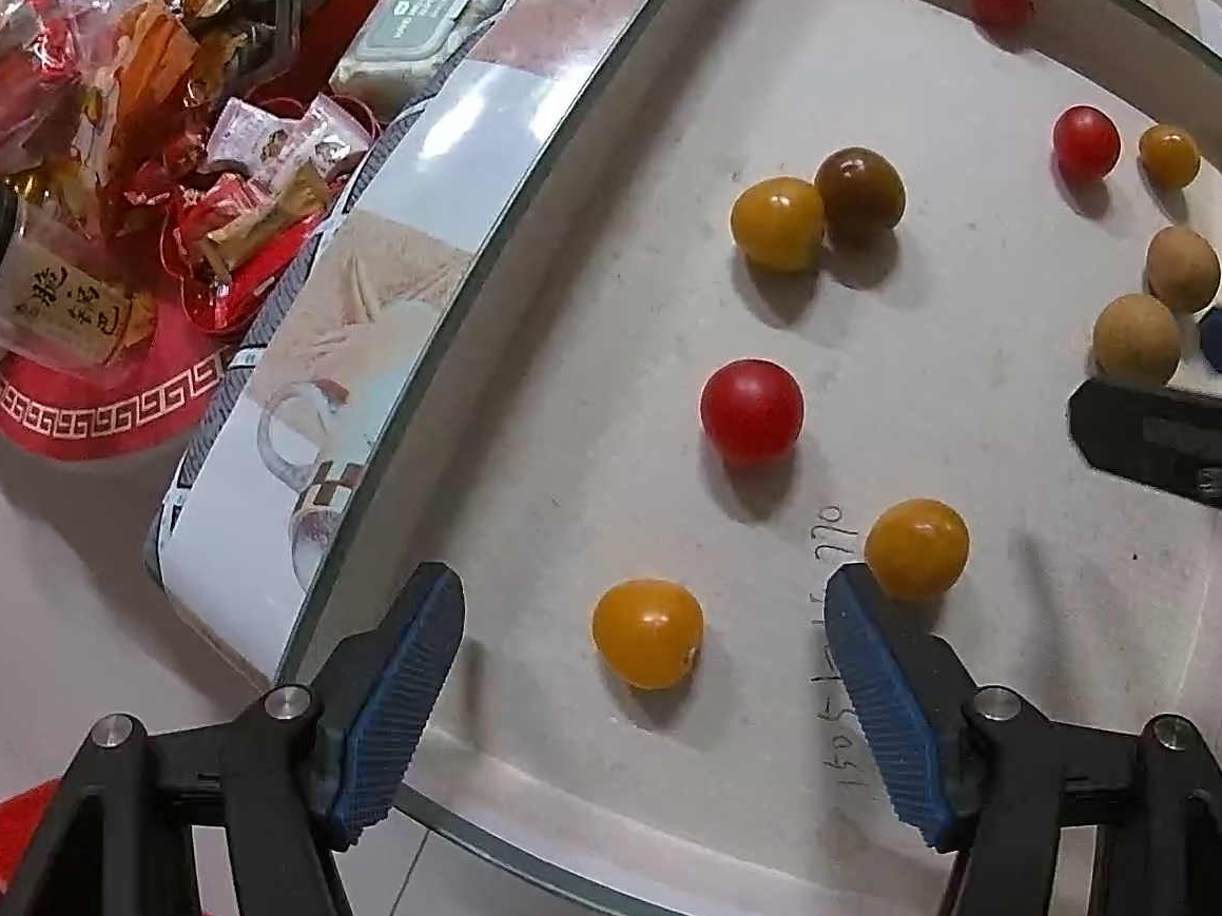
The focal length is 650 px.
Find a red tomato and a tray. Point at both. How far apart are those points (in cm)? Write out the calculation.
Red tomato: at (751, 403), depth: about 12.7 cm
Tray: at (540, 455), depth: about 14.5 cm
Difference across the image: about 4.6 cm
Depth difference = 14.5 - 12.7 = 1.8 cm
Straight-line distance = sqrt(difference across the image^2 + depth difference^2) = sqrt(4.6^2 + 1.8^2) = 4.9 cm
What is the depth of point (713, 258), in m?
0.156
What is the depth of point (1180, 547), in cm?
13.1
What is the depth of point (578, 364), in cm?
15.0
